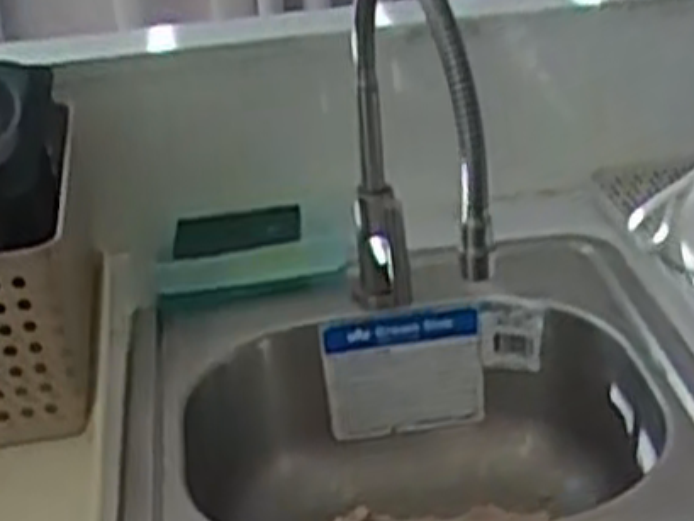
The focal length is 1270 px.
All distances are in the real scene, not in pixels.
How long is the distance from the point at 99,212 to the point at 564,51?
1.237ft

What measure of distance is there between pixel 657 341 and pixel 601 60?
10.96 inches

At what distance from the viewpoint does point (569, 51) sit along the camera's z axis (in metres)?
0.995

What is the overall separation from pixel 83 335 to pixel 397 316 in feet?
0.774

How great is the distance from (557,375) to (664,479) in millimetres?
207

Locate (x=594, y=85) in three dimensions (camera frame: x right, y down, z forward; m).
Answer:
(0.196, -0.138, 1.007)

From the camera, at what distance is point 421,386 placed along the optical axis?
3.063 ft

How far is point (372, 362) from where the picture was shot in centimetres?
92.0

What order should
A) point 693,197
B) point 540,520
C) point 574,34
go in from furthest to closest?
point 574,34
point 693,197
point 540,520

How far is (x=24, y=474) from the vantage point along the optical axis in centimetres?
78.4

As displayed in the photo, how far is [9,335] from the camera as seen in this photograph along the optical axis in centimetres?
75.4

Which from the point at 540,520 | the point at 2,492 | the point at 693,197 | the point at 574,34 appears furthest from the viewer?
the point at 574,34

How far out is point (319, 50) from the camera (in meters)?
0.977

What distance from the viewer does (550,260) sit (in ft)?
3.174

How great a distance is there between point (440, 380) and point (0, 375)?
32.1cm

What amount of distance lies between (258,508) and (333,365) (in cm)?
11.4

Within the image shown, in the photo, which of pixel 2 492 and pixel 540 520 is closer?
pixel 540 520

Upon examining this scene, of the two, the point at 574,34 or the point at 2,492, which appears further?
the point at 574,34

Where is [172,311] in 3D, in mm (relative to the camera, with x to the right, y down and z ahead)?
(-127, 37, 933)

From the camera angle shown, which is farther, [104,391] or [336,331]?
[336,331]

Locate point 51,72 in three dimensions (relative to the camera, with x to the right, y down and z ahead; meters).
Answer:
(-0.201, -0.128, 0.891)

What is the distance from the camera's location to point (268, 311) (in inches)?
36.10

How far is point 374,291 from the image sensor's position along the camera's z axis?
91.1cm
